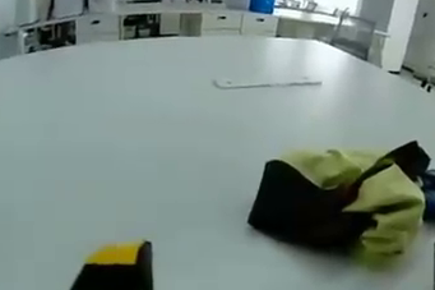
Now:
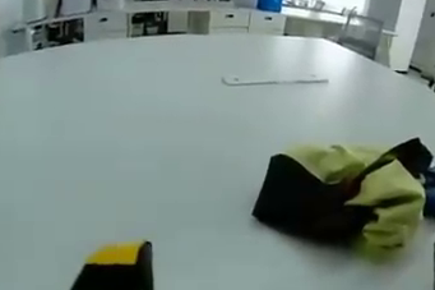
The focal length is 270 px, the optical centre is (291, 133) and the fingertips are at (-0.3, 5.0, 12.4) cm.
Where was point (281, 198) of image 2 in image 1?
[277, 205]
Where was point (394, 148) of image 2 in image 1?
[392, 152]
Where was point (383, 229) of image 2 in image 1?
[382, 236]
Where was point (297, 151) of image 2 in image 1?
[293, 156]
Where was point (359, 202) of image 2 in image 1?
[356, 208]
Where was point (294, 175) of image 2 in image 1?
[289, 181]
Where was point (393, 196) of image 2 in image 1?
[392, 202]
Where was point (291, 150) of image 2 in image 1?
[286, 155]
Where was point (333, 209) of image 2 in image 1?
[330, 215]
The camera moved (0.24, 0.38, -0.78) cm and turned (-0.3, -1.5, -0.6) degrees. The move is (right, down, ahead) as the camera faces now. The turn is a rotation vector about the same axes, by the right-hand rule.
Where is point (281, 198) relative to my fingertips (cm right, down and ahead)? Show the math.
Match in image 1: (277, 205)
Lens distortion: small
Corrected for the turn = (277, 205) rotated by (0.3, 1.5, 0.6) degrees = (283, 203)
Disparity in y = 203 - 198 = 5 px, too small to triangulate
Depth by eye ≈ 28.3 cm
Right of the camera ≈ -1.1 cm
Down from the camera ≈ 7.0 cm
Offset = (right, down, depth) - fingertips = (-1.1, 7.0, 28.3) - (-0.3, 5.0, 12.4) = (-0.8, 2.0, 15.9) cm
Between the fingers? no
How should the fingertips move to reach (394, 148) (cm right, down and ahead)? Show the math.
Match in image 1: (392, 152)
Lens distortion: small
Corrected for the turn = (392, 152) rotated by (0.3, 1.5, 0.6) degrees = (400, 152)
Disparity in x = 400 - 394 = 6 px, too small to triangulate
Depth by eye ≈ 33.1 cm
Right of the camera ≈ 13.4 cm
Down from the camera ≈ 2.0 cm
Offset = (right, down, depth) - fingertips = (13.4, 2.0, 33.1) - (-0.3, 5.0, 12.4) = (13.7, -3.0, 20.7) cm
Between the fingers? no
